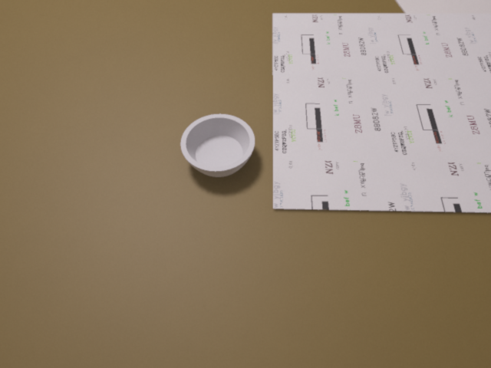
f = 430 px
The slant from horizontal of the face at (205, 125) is 72°.
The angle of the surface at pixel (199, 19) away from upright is 90°.
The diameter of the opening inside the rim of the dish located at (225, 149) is 4.4 cm.
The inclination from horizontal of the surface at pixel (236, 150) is 0°.
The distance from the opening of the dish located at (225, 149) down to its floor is 1.3 cm.
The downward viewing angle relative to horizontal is 56°.
